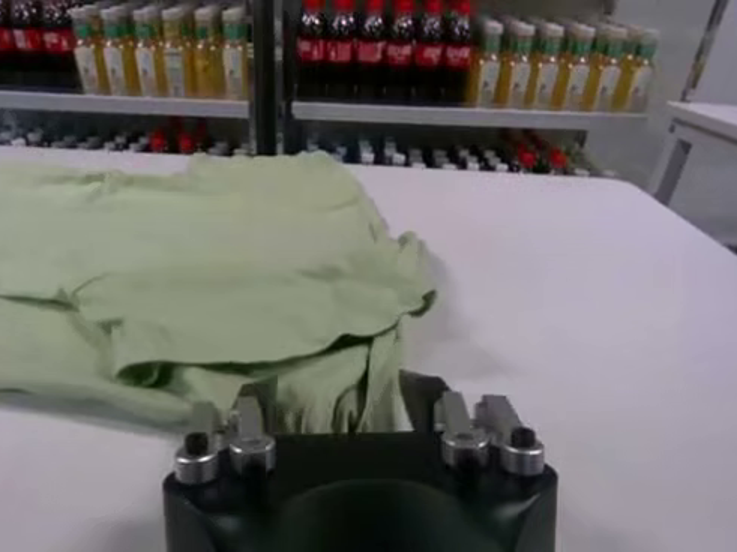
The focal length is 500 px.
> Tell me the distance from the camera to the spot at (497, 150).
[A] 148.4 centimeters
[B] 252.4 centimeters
A
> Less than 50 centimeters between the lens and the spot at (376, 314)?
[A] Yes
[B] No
A
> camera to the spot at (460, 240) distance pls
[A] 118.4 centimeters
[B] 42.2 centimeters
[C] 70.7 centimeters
B
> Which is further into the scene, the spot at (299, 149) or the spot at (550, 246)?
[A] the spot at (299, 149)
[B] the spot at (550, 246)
A
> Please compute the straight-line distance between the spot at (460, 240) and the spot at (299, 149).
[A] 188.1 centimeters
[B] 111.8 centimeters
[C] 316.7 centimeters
B
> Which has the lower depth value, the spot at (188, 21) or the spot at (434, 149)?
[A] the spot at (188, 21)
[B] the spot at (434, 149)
A
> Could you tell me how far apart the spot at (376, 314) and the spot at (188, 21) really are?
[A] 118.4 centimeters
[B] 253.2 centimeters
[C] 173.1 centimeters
A
